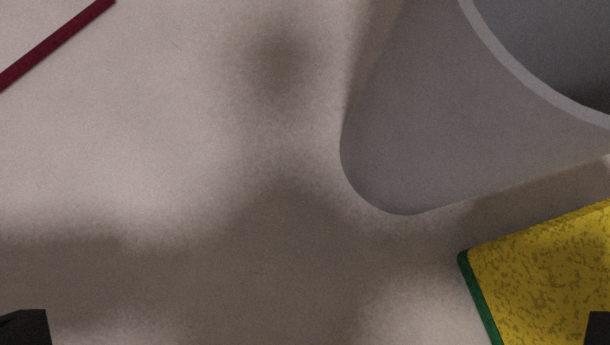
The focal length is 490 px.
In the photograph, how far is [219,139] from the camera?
0.556 ft

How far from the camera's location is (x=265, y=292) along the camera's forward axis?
15.6cm

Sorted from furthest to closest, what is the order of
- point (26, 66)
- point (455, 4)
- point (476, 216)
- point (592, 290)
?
point (476, 216) → point (26, 66) → point (592, 290) → point (455, 4)

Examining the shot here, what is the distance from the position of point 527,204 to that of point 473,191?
70 millimetres

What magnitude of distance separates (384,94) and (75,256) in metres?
0.102

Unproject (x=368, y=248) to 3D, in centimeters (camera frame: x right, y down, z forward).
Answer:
(2.2, 2.6, 16.9)

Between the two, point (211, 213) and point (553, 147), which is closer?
point (553, 147)

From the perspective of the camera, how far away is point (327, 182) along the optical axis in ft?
0.569

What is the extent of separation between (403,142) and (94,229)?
0.317 feet

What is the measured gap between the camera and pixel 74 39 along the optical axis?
0.555ft

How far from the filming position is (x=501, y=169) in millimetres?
112

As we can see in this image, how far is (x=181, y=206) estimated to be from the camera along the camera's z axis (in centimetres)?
15.9

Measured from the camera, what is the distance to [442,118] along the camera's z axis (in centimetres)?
10.6

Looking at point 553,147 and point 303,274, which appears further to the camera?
point 303,274

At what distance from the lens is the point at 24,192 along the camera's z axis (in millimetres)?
149

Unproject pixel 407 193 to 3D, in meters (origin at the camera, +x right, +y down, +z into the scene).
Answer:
(0.031, 0.006, 0.149)

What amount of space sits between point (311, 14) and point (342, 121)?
48 mm
